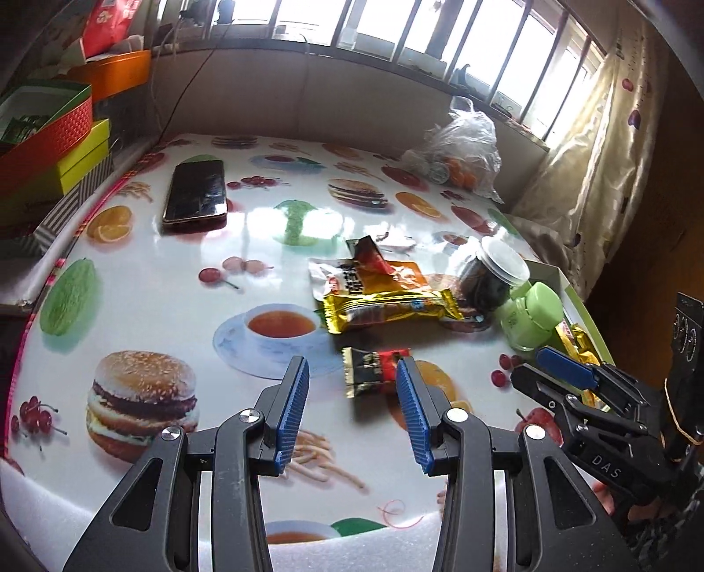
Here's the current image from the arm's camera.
Question: For this image, determine the depth of pixel (x=551, y=193). Give it in mm. Leave out the unit.
Answer: 645

Question: What is the depth value of pixel (x=553, y=278)? Give it in mm. Leave out the unit.
Answer: 372

Question: How far is pixel (x=489, y=331) away from pixel (x=407, y=81)? Give it in mm. Leave out the unit.
Answer: 558

Question: 370mm: is pixel (x=489, y=331) farther than that from the camera? Return a boolean.
Answer: false

